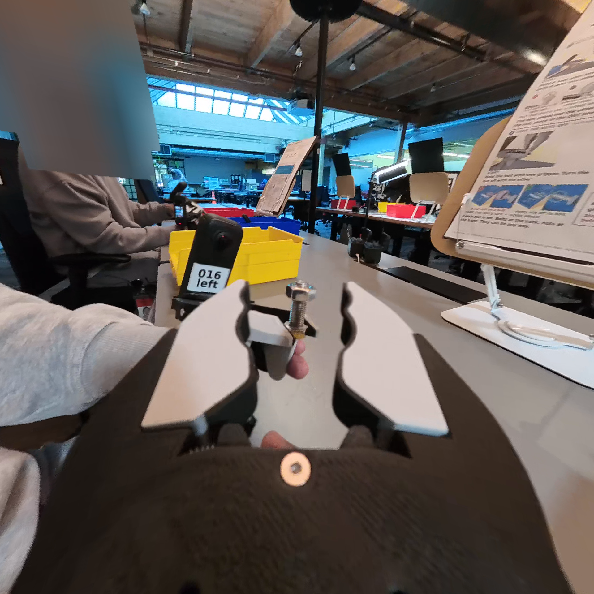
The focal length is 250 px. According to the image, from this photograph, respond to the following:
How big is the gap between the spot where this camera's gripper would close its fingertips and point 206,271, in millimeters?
154

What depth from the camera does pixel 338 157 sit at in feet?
9.045

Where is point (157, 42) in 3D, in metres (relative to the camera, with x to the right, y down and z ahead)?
(-2.602, -4.723, 4.632)

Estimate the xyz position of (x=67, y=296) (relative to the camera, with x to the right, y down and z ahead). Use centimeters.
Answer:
(-88.2, -0.1, 95.6)

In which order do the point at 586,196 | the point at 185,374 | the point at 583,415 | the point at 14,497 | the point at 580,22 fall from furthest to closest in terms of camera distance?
the point at 580,22 > the point at 586,196 > the point at 583,415 > the point at 14,497 > the point at 185,374

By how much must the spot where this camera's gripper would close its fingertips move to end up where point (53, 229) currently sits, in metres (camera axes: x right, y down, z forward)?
(-0.821, -0.221, 0.695)

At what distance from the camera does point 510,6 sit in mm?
2522

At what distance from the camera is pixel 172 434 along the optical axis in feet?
0.197

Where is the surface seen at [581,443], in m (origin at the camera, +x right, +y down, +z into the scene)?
(0.274, 0.141, 0.240)

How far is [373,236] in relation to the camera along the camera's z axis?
8.228 ft

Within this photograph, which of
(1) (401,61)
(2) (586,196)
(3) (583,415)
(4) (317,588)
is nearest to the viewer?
(4) (317,588)

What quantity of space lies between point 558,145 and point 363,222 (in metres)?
2.395

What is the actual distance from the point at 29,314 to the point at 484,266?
61.3 cm

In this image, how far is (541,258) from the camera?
315 mm

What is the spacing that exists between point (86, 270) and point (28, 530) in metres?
0.958

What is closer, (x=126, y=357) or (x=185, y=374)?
(x=185, y=374)

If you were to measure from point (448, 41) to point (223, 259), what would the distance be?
19.507ft

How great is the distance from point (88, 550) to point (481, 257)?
477 millimetres

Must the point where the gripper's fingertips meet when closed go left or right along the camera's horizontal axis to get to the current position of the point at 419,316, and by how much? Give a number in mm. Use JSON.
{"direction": "right", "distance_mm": 233}

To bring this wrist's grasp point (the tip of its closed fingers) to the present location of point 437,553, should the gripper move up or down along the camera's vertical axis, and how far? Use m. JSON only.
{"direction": "down", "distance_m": 0.049}

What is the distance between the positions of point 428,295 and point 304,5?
6.242 ft

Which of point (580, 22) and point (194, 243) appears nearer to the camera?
point (194, 243)

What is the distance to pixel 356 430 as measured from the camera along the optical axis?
0.200 feet

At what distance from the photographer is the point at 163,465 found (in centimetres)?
5.4

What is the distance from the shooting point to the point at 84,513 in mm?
47

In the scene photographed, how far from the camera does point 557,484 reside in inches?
8.11
